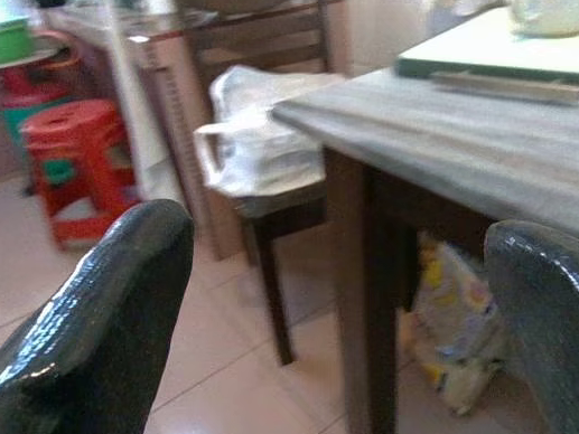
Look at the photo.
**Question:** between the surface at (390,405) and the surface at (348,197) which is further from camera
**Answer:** The surface at (390,405).

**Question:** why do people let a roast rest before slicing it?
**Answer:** resting helps the meat hold onto its juices when you cut it.

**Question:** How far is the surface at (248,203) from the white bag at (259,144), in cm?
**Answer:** It's about 11.6 cm.

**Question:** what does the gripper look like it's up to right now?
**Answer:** moving around near a table, holding nothing

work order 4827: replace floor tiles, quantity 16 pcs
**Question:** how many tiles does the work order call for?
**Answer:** 16 pcs

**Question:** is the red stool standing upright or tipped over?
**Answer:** it's standing upright on the floor.

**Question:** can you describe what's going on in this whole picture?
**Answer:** it's a slightly blurry indoor view with a table on the right, a chair with a white bag on it in the middle, and a red plastic stool on the left. the floor is tiled, and a patterned bag sits under the table. two dark, shiny gripper fingers poke in from the bottom corners.

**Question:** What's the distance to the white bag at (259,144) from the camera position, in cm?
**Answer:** 88.7 cm from the camera.

